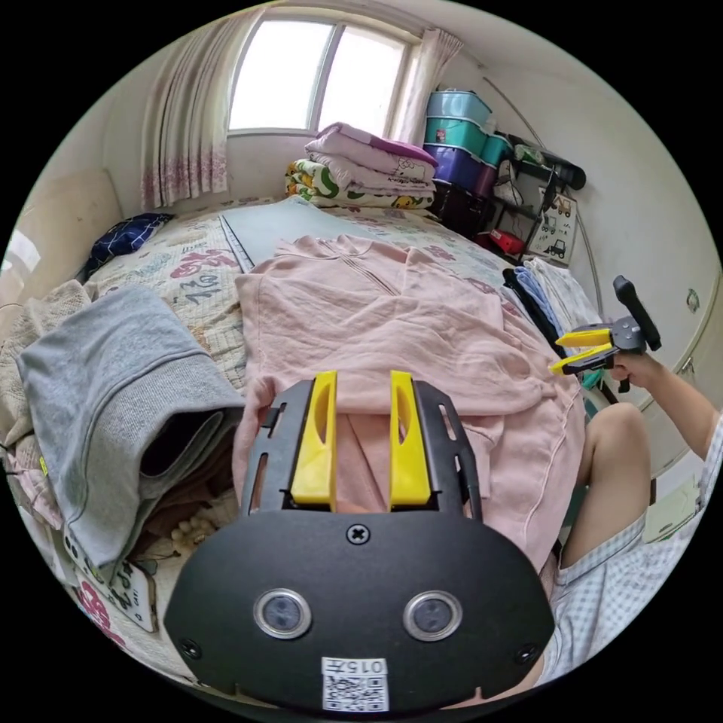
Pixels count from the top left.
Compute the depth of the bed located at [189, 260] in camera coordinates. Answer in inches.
Approx. 18.5 inches.

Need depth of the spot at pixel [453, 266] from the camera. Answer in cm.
Approx. 75.6 centimeters.

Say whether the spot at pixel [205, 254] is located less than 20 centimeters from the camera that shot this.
No.

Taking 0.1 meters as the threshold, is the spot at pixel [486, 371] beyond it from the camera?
Yes.

